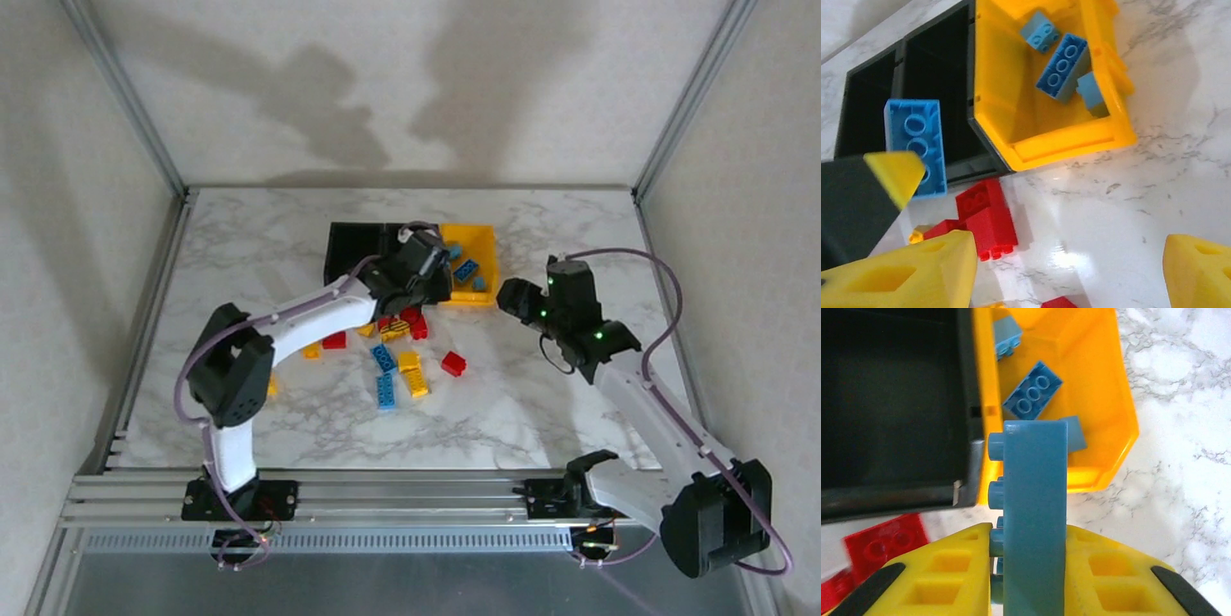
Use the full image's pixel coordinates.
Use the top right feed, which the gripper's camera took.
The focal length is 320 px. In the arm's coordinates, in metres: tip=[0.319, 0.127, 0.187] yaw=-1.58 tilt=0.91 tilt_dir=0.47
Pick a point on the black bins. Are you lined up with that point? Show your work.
Black bins: pixel (931, 45)
Where the gripper would land, going straight down: (1191, 245)
Error right in the image: about -0.258 m
Error up in the image: about 0.225 m
Image right, in the arm's axes = (cos(yaw), sin(yaw)) = (cos(-1.58), sin(-1.58)) = (-0.009, -1.000)
Image up, in the arm's axes = (-sin(yaw), cos(yaw)) = (1.000, -0.009)
Move = error right * image right + error up * image up = -0.258 * (-0.009, -1.000) + 0.225 * (1.000, -0.009) = (0.227, 0.256) m
Target = tip + move = (0.319, 0.127) + (0.227, 0.256) = (0.546, 0.383) m
Length of the move = sqrt(0.227^2 + 0.256^2) = 0.342 m
Lined up (within 0.02 m)? 0.342 >= 0.02, so no
